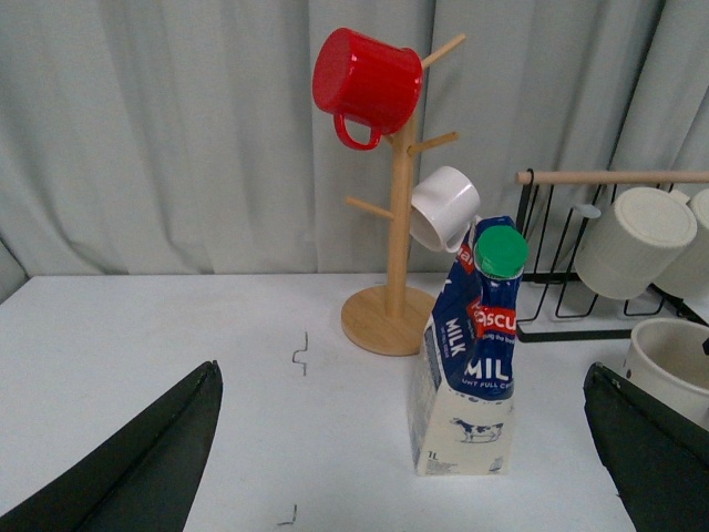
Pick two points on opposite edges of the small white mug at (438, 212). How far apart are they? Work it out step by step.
Real span: about 8.9 cm
Endpoints: (423, 245), (459, 172)
Apparent span = sqrt((459 - 423)^2 + (245 - 172)^2) = 81 px
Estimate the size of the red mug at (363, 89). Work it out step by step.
Real span: about 8.3 cm
Endpoints: (346, 144), (379, 41)
Apparent span = sqrt((379 - 346)^2 + (144 - 41)^2) = 108 px
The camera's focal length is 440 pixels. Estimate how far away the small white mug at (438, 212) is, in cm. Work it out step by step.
Depth = focal length * real span / apparent span = 440 * 8.9 / 81 = 48.3 cm
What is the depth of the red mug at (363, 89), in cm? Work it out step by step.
Depth = focal length * real span / apparent span = 440 * 8.3 / 108 = 33.8 cm
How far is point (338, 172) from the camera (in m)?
0.509
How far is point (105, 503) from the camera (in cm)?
6.2
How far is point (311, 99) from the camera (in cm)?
47.2
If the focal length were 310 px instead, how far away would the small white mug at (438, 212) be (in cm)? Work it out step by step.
Depth = focal length * real span / apparent span = 310 * 8.9 / 81 = 34.1 cm
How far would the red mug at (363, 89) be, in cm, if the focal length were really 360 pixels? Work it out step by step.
Depth = focal length * real span / apparent span = 360 * 8.3 / 108 = 27.7 cm
